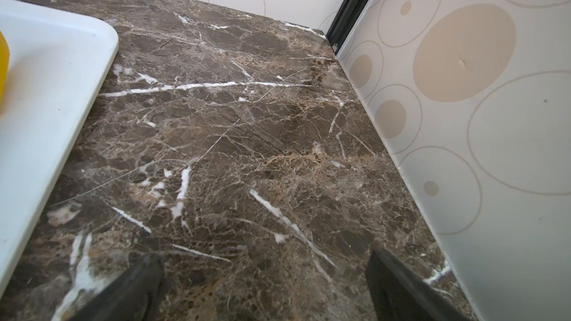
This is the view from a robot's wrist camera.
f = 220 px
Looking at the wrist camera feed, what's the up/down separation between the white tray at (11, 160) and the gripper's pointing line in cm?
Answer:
up 1.4 cm
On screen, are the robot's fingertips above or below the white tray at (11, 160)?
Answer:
below
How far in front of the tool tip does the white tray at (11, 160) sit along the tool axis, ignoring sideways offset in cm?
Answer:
around 5.5 cm
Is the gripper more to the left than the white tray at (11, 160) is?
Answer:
no
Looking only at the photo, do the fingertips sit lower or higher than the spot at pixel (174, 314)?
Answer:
higher
